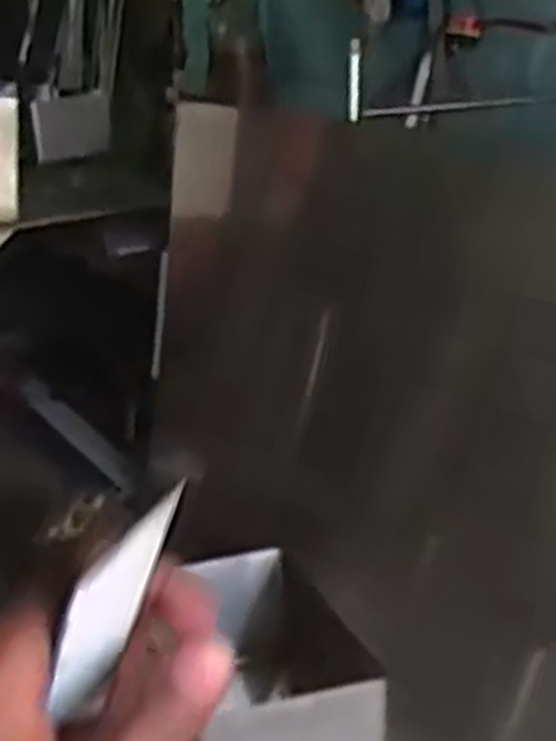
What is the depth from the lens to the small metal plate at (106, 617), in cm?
25.8
